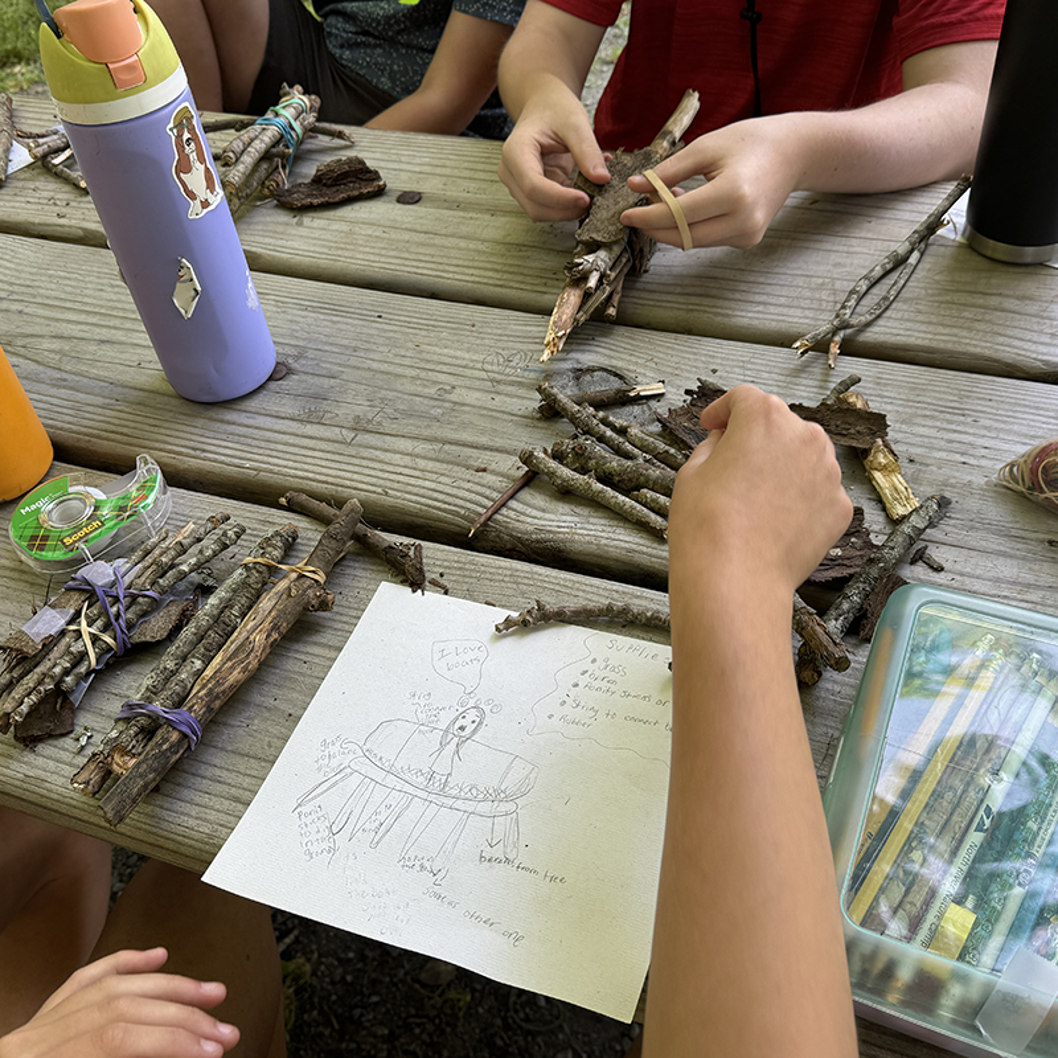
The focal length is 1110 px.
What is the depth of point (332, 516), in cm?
56.3
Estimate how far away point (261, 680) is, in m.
0.505
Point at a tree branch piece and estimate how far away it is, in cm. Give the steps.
Position in the image: (880, 273)
Edge pixels: (806, 355), (970, 177)
Apparent size = sqrt((970 - 806)**2 + (355 - 177)**2) = 242 px
Physical size ~ 14.7 cm
Distance from the camera = focal length * physical size / apparent size = 1110 * 14.7 / 242 = 67.4 cm
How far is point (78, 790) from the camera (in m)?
0.463
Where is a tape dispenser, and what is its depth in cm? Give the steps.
Position in the image: (89, 517)
Edge pixels: (13, 541), (168, 493)
Apparent size = sqrt((168 - 13)**2 + (541 - 493)**2) = 162 px
Physical size ~ 8.2 cm
Distance from the camera = focal length * physical size / apparent size = 1110 * 8.2 / 162 = 56.2 cm
